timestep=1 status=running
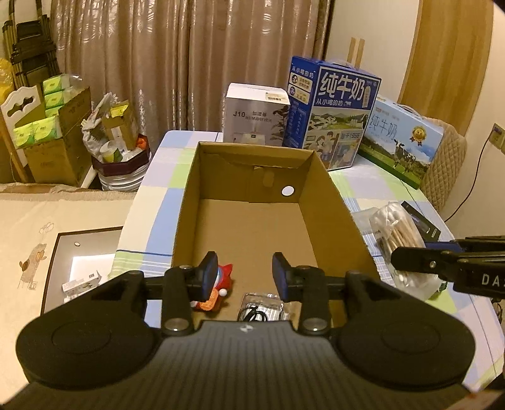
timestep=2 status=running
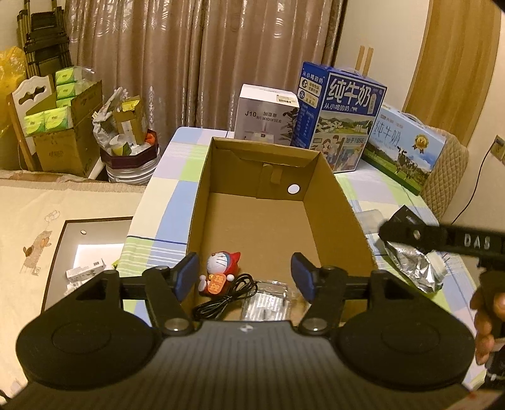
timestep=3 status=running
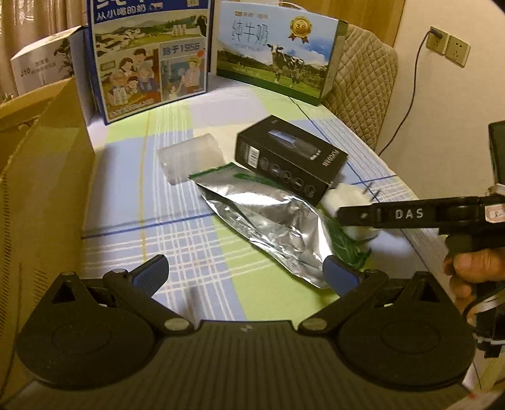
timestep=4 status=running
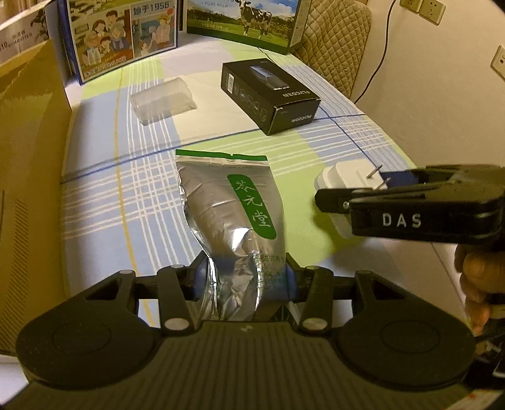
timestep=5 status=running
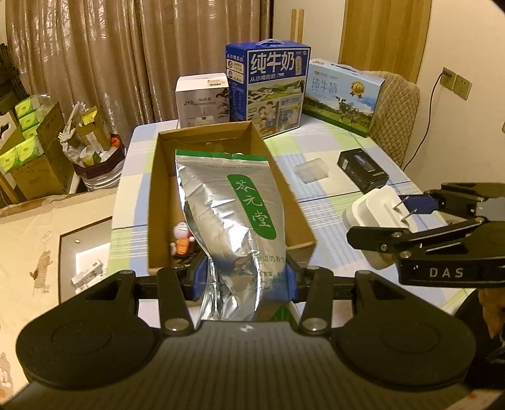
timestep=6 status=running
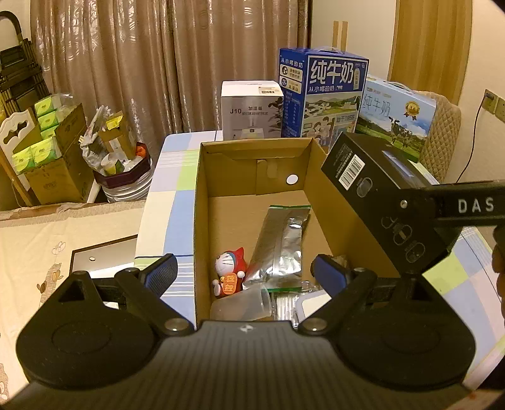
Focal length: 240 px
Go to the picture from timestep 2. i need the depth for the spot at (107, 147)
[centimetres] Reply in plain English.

The z-distance from the camera to the spot at (107, 147) is 92.6 cm.

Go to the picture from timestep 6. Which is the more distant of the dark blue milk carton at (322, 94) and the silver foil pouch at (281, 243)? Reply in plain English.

Between the dark blue milk carton at (322, 94) and the silver foil pouch at (281, 243), the more distant from the lens is the dark blue milk carton.

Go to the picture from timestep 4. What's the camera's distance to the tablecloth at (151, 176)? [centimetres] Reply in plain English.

The depth of the tablecloth at (151, 176) is 22.6 cm.

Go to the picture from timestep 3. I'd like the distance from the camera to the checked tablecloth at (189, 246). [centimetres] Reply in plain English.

From the look of it, the checked tablecloth at (189, 246) is 22.3 cm from the camera.

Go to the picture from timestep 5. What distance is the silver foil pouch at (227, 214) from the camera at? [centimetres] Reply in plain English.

Seen from the camera, the silver foil pouch at (227, 214) lies at a depth of 13.6 cm.

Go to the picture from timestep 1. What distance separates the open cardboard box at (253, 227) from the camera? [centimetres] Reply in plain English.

The open cardboard box at (253, 227) has a depth from the camera of 42.9 cm.

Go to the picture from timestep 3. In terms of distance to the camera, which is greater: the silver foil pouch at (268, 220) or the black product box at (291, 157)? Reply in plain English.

Between the silver foil pouch at (268, 220) and the black product box at (291, 157), the greater distance from the camera belongs to the black product box.

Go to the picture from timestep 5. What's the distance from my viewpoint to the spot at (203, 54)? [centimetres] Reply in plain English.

From the lens, the spot at (203, 54) is about 134.6 cm away.

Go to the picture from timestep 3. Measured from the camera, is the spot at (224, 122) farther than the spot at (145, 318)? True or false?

True

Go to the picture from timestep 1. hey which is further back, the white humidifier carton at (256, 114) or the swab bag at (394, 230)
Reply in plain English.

Measured from the camera, the farther of the white humidifier carton at (256, 114) and the swab bag at (394, 230) is the white humidifier carton.

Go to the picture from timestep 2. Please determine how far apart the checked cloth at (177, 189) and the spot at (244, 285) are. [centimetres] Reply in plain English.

The segment joining the checked cloth at (177, 189) and the spot at (244, 285) has a length of 26.5 cm.

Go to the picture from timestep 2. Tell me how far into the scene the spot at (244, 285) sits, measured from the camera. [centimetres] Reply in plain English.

The spot at (244, 285) is at a depth of 31.2 cm.

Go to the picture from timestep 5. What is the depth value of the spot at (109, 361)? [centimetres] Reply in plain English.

The picture puts the spot at (109, 361) at a depth of 3.9 cm.

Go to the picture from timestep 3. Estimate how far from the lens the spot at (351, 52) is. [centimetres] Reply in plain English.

From the lens, the spot at (351, 52) is about 56.5 cm away.

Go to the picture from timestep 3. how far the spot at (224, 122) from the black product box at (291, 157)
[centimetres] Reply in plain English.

The distance separating the spot at (224, 122) and the black product box at (291, 157) is roughly 17.1 cm.

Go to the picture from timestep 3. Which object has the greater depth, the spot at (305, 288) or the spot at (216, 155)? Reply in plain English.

As for the spot at (305, 288) and the spot at (216, 155), the farther away is the spot at (216, 155).

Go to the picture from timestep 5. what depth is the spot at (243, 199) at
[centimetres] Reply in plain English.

The distance from the camera to the spot at (243, 199) is 14.8 cm.

